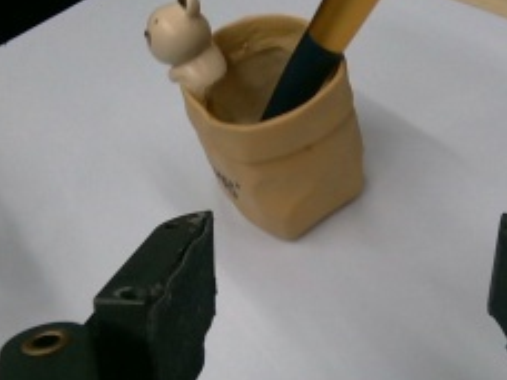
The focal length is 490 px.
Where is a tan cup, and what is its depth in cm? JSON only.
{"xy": [285, 158], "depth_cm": 19.5}
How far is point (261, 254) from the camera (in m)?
0.237
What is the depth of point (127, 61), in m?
0.368
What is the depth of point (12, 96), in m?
0.374
